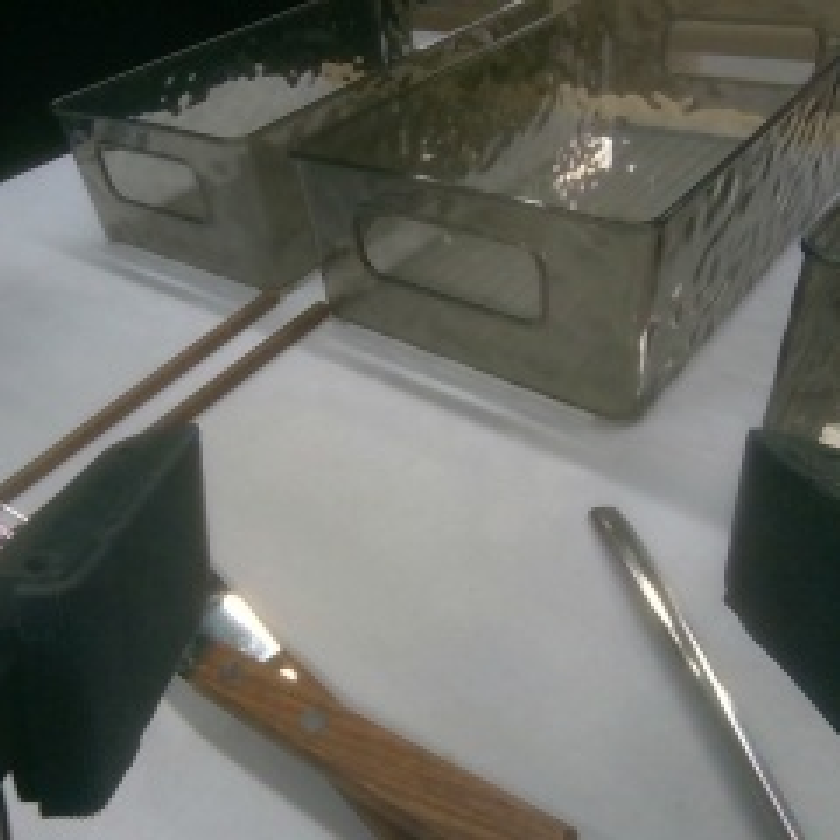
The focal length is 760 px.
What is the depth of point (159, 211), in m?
0.381
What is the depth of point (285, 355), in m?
0.326
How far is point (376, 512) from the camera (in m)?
0.249
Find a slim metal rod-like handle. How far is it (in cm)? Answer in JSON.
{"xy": [628, 551], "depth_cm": 22.1}
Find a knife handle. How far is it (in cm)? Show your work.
Position in the image: (379, 764)
Edges: (358, 795), (392, 734)
Apparent size = √((392 - 358)² + (795 - 734)²) = 70 px
Real size ≈ 1.4 cm
Distance from the camera = focal length · real size / apparent size = 760 · 1.4 / 70 = 15.2 cm
